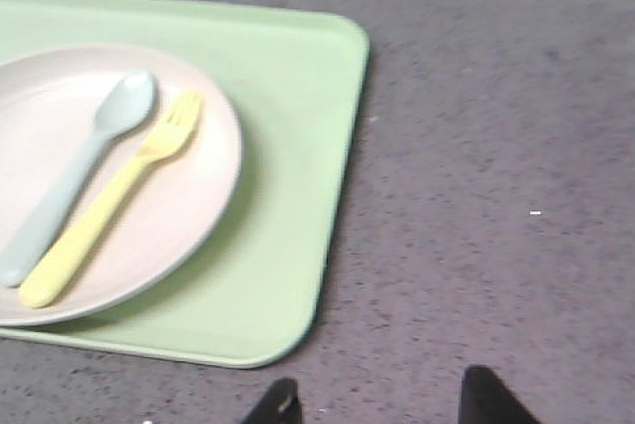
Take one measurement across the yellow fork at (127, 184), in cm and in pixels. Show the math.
Actual size ~ 15.8 cm
Opposite edges: (26, 305), (202, 96)
Apparent size = sqrt((202 - 26)**2 + (305 - 96)**2) = 273 px
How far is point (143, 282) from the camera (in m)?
0.320
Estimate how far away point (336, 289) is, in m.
0.348
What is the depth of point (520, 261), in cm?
35.8
